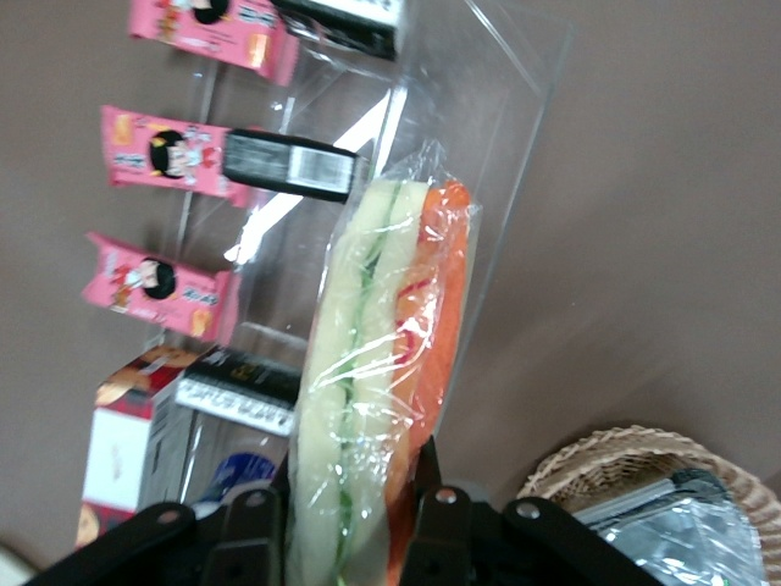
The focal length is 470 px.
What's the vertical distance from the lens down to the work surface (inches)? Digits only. 15.8
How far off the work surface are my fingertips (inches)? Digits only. 10.2
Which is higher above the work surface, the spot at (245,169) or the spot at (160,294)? spot at (245,169)
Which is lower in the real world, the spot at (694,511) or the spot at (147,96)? spot at (147,96)
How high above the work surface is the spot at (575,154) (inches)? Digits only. 0.0
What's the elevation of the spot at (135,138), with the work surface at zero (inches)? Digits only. 2.7
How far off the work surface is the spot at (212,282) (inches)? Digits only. 2.5
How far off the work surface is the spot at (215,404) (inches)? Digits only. 5.6
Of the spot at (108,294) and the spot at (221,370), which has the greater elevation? spot at (221,370)
